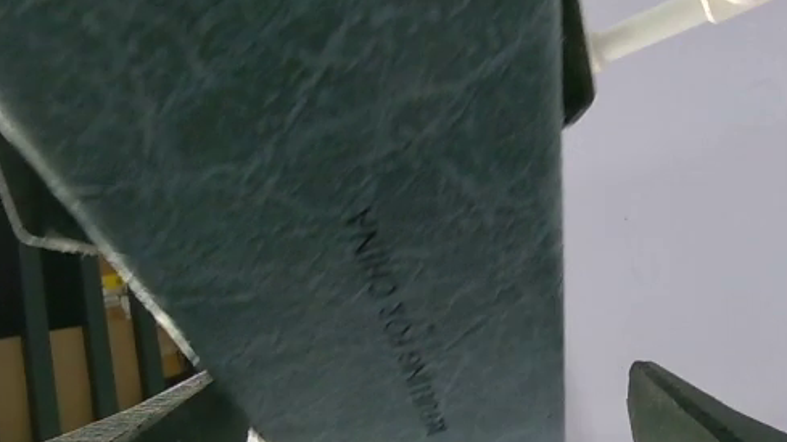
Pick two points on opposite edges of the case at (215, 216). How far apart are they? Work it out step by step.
Physical size ≈ 7.3 cm
Endpoints: (23, 216), (560, 216)
Size in the image = 560 - 23 = 537 px
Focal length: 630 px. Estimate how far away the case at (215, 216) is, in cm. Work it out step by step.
Depth = focal length * physical size / size in the image = 630 * 7.3 / 537 = 8.6 cm
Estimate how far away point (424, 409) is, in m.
0.131
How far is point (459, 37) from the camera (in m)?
0.071
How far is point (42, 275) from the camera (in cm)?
166.0
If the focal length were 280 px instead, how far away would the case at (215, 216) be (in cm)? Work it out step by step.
Depth = focal length * physical size / size in the image = 280 * 7.3 / 537 = 3.8 cm
